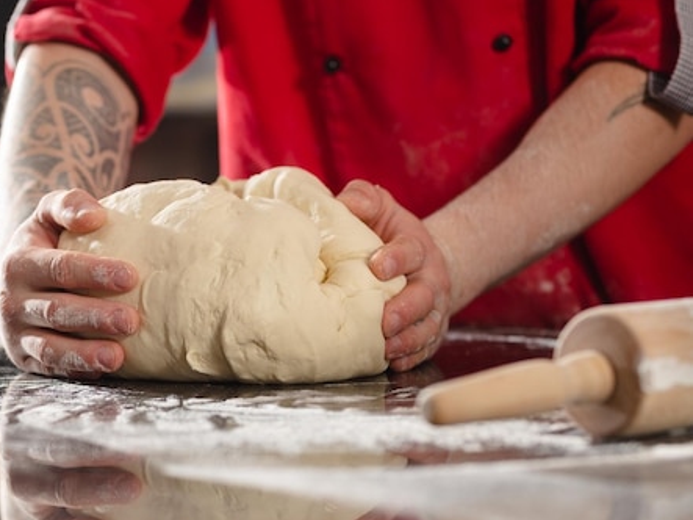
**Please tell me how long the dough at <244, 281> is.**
roughly 19.2 cm

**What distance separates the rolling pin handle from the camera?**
roughly 73.8 cm

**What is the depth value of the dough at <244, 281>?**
roughly 94.6 cm

